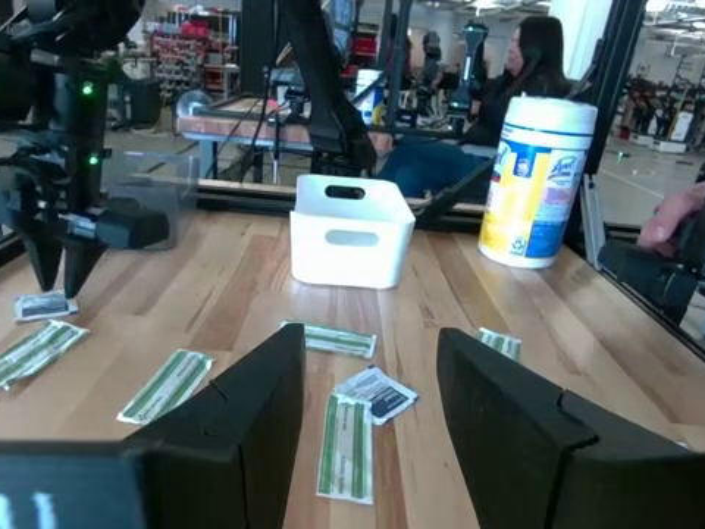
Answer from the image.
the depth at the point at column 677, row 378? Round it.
44cm
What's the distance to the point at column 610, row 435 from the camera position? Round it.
6cm
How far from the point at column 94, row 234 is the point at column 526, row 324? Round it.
43cm
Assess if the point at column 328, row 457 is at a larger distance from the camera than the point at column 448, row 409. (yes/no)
yes
